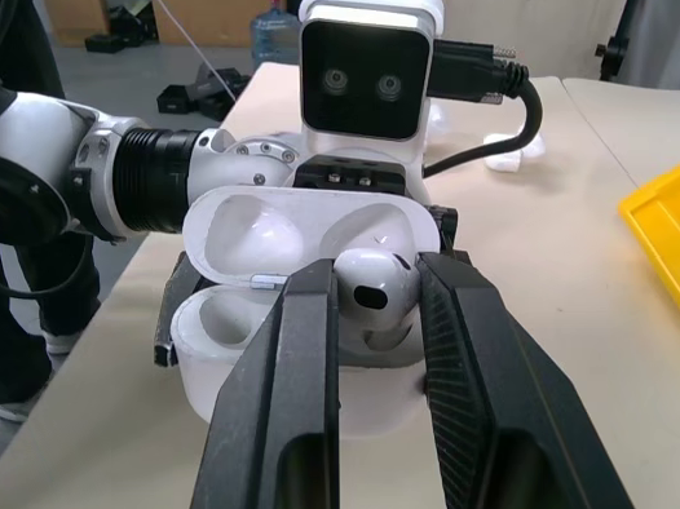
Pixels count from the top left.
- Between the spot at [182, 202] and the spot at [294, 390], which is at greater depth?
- the spot at [182, 202]
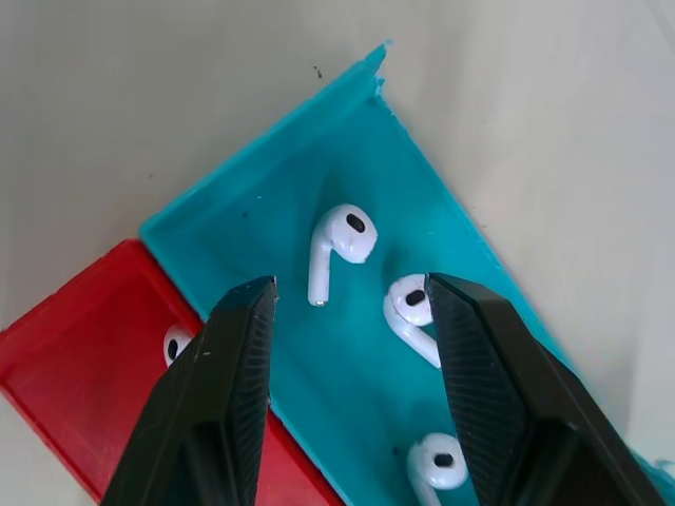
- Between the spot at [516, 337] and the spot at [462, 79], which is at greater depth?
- the spot at [462, 79]
